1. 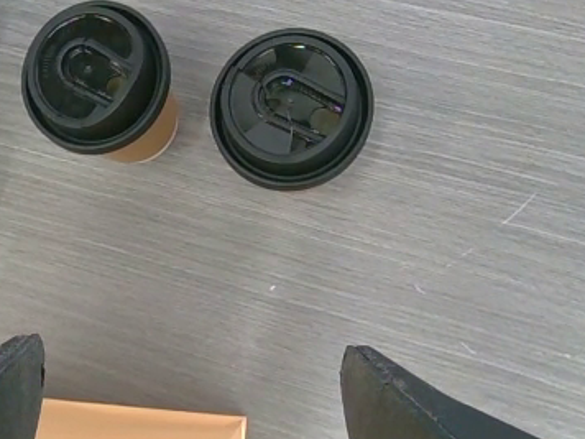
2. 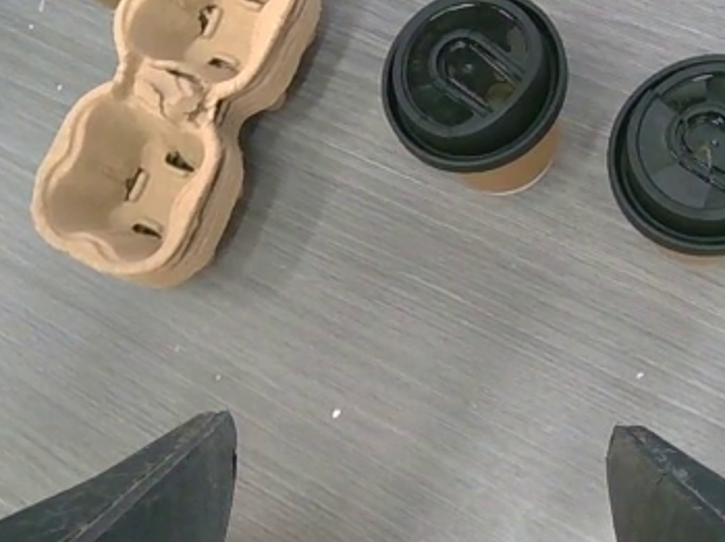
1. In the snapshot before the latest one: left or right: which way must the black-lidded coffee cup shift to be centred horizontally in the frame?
right
